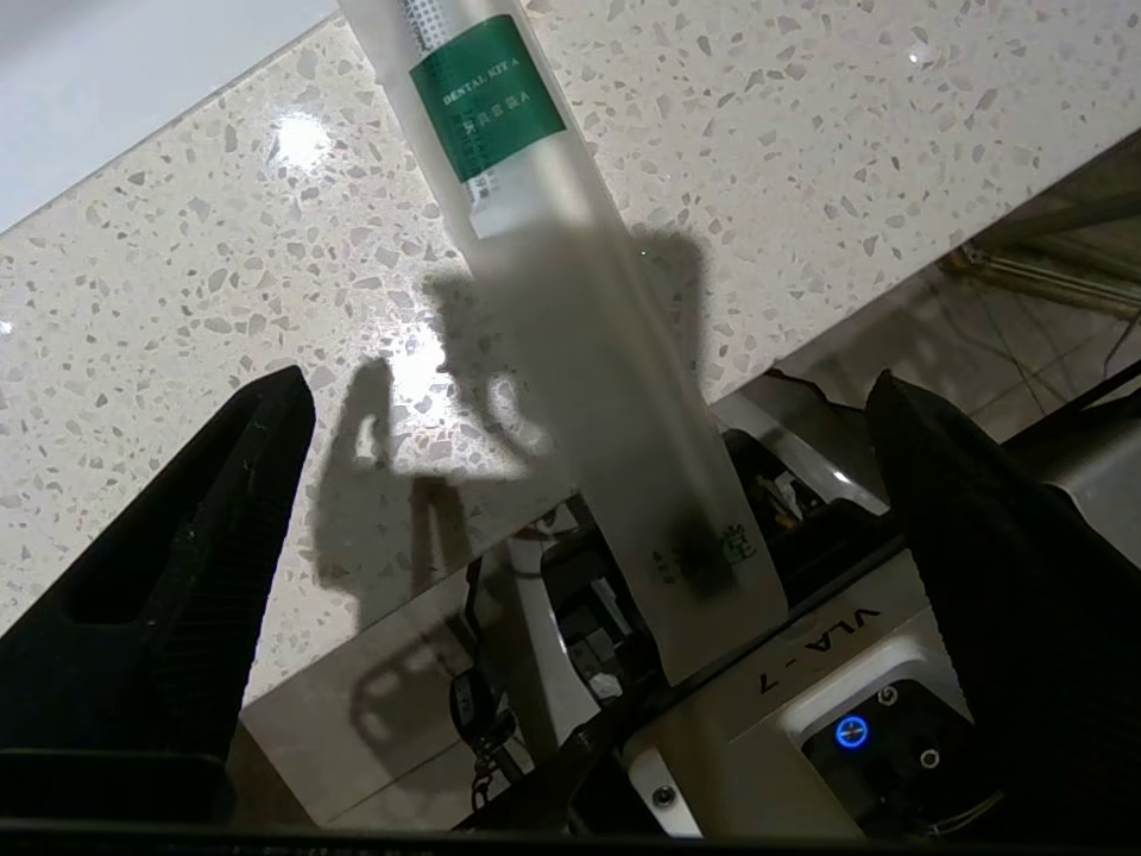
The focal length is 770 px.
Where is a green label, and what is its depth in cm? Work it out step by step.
Position in the image: (489, 105)
Edges: (431, 121), (536, 70)
Apparent size = sqrt((536 - 431)^2 + (121 - 70)^2) = 117 px
True size: about 2.6 cm
Distance = focal length * true size / apparent size = 770 * 2.6 / 117 = 17.1 cm
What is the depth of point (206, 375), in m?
0.20
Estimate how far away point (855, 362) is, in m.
1.09
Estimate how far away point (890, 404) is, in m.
0.12
